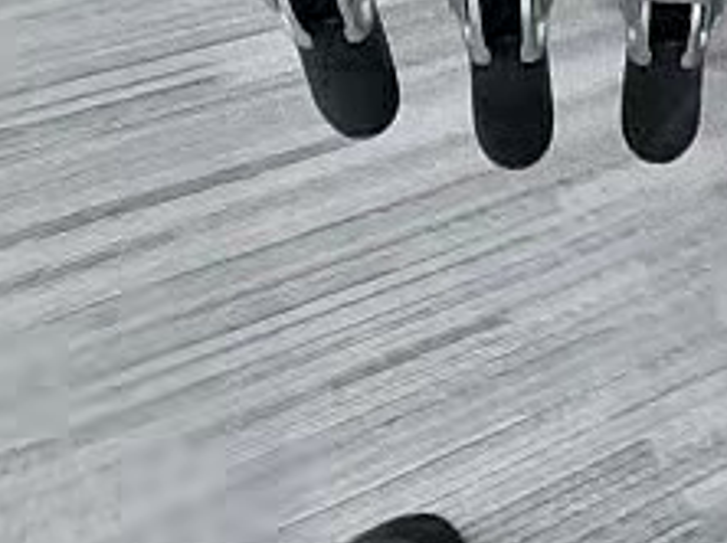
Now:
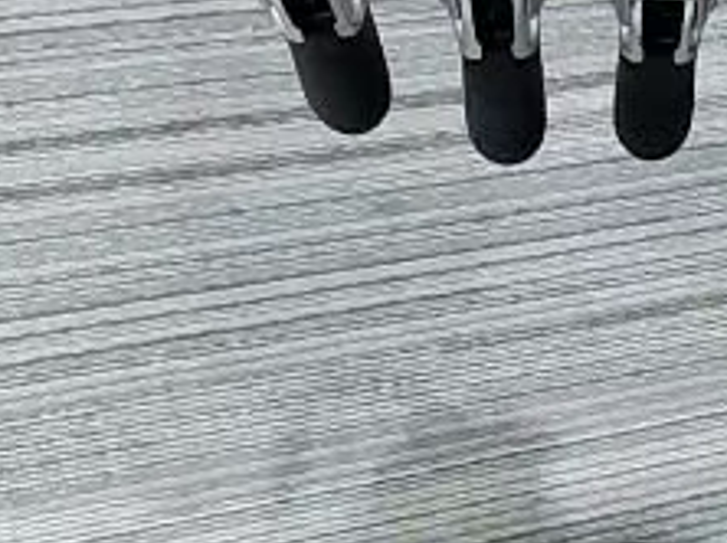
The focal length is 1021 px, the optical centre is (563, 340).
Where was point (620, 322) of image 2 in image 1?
[365, 375]
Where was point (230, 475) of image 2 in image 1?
out of view
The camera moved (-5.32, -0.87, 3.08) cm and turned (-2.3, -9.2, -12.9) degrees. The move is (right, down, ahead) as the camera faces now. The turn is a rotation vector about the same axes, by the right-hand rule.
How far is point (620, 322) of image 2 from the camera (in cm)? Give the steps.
In image 1: (365, 375)
Lens distortion: small
Corrected for the turn = (365, 375) rotated by (2.3, 9.2, 12.9) degrees = (532, 308)
Parallax in x = 532 - 620 = -88 px
Pixels from centre = 532 - 563 = -31 px
Depth = (focal length · move right - pixels from centre · move ahead) / parallax = (1021 · (-5.32) - (-31) · 3.08) / (-88) = (-5431.72 - (-95.48)) / (-88) = -5336.24 / (-88) = 60.6 cm
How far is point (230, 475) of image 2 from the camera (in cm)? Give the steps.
In image 1: out of view, so can't triangulate
Depth by eye ≈ 55.6 cm
